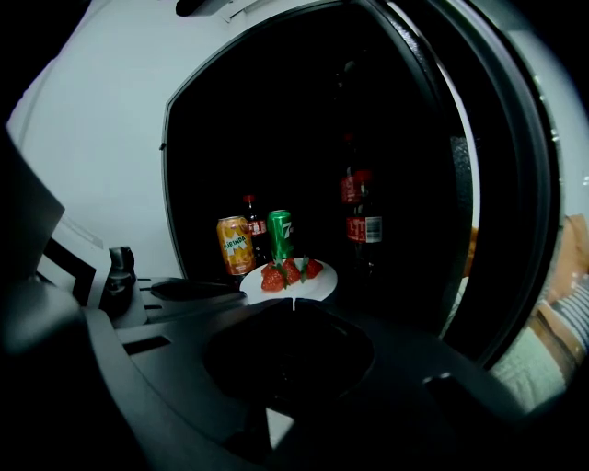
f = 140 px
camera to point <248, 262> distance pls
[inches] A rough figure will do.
about 10 in
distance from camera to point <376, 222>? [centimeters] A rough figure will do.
about 15 cm
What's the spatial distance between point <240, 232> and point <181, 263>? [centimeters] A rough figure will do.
about 12 cm
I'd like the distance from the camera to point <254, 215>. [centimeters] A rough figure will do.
about 30 cm
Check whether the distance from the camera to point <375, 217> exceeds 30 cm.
nope
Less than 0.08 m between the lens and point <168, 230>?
nope
